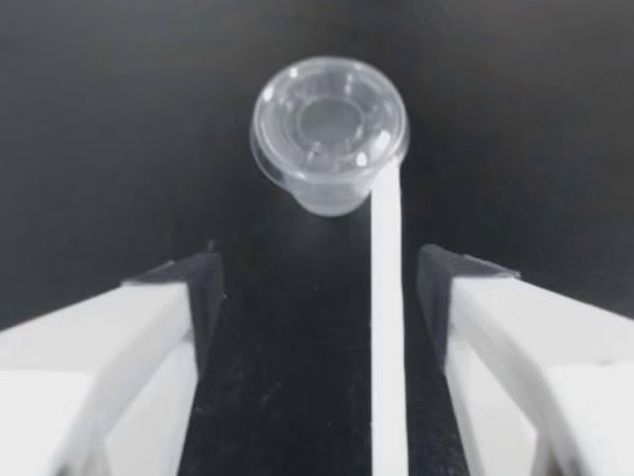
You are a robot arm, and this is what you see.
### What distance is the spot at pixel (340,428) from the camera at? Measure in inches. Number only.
7.7

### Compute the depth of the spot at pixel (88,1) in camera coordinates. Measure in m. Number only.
0.269

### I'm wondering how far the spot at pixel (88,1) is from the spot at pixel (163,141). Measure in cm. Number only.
7.1

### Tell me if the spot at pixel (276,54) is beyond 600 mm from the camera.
No.

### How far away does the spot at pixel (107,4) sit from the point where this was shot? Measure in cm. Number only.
26.8

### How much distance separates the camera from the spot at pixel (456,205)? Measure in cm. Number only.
22.2

